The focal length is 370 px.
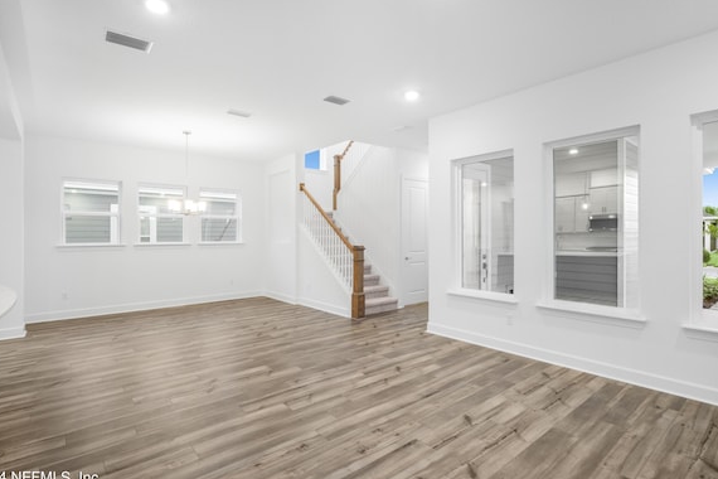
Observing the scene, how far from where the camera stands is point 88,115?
16.6 ft

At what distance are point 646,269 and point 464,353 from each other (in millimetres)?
1934

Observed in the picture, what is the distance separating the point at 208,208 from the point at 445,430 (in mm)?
6811

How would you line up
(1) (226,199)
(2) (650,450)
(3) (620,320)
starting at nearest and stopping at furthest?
(2) (650,450)
(3) (620,320)
(1) (226,199)

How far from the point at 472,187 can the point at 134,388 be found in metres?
4.28

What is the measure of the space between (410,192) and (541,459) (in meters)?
5.34

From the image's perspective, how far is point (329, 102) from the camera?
4.59m

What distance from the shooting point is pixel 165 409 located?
295 cm

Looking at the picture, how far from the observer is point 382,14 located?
273 cm

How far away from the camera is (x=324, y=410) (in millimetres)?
2885

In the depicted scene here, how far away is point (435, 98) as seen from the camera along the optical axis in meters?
4.39

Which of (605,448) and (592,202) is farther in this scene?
(592,202)

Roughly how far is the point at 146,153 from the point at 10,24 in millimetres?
4346

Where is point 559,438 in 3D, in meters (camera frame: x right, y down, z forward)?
(1.32, 1.30, 2.45)

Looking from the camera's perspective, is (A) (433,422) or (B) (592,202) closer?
(A) (433,422)

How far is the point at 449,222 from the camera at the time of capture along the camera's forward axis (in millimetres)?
4902

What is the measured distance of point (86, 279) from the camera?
6391 mm

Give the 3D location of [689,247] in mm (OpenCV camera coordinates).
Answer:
(2744, 66, 3067)

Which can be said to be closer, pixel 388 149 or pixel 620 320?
pixel 620 320

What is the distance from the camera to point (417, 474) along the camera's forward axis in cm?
210

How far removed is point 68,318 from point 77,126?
10.1 ft

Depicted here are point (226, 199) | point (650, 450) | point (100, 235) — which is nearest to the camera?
point (650, 450)

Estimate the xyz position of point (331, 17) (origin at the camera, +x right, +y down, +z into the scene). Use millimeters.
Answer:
(-201, -1666, 2775)
